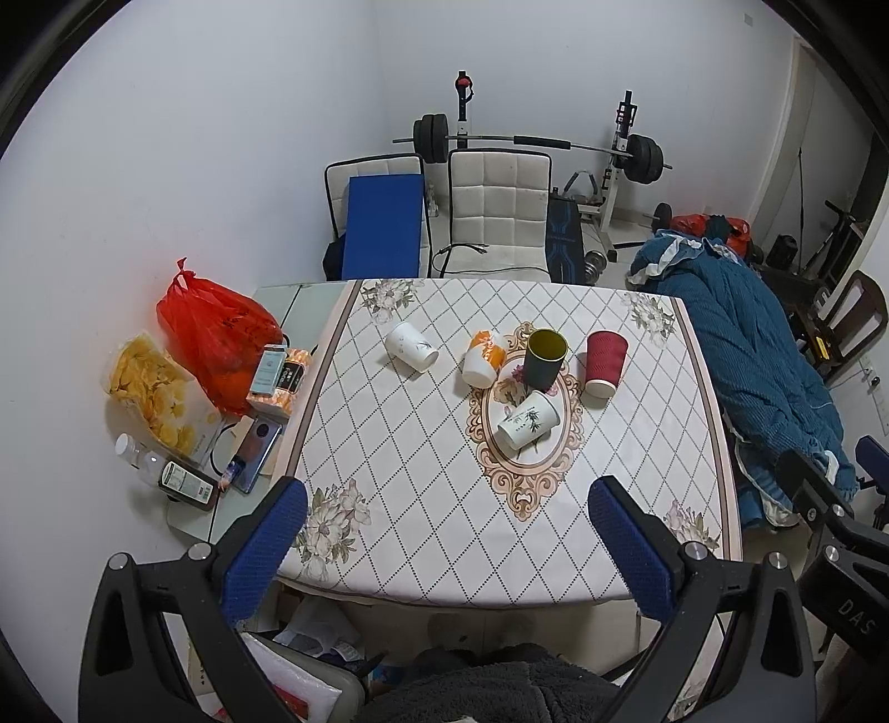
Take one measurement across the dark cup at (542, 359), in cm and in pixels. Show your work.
Actual size: about 6.4 cm
Edge pixels: (525, 355), (561, 364)
Size in pixels = sqrt((561 - 525)^2 + (364 - 355)^2) = 37 px
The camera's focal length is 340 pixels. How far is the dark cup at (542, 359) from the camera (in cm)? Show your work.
Depth = focal length * actual size / size in pixels = 340 * 6.4 / 37 = 58.8 cm
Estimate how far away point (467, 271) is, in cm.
129.3
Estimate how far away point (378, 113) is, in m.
1.530
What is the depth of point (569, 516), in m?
0.503
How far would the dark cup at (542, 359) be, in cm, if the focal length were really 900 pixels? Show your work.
Depth = focal length * actual size / size in pixels = 900 * 6.4 / 37 = 155.7 cm
